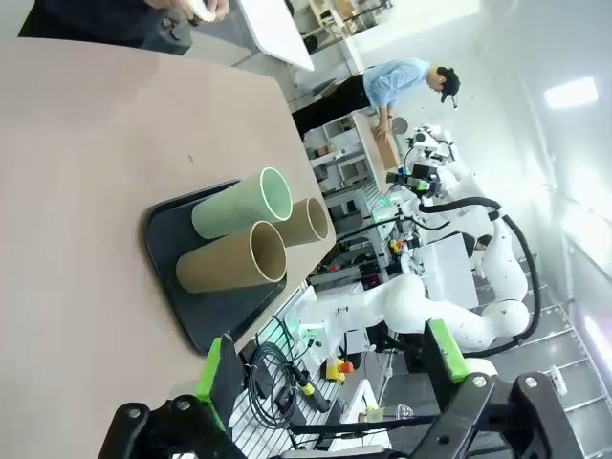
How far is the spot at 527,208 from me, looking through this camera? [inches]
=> The spot at 527,208 sits about 194.0 in away.
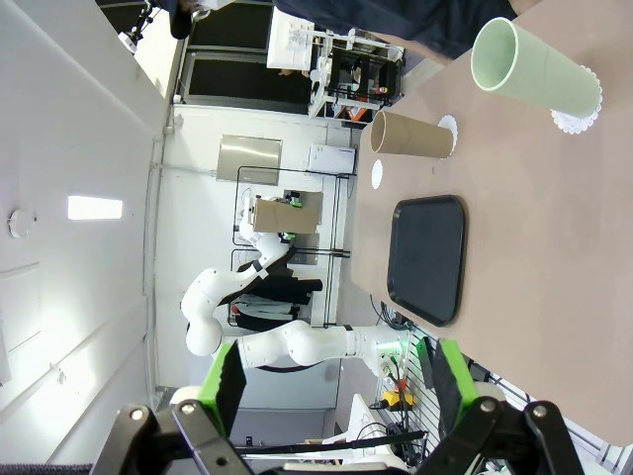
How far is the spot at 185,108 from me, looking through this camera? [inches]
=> The spot at 185,108 sits about 174.1 in away.
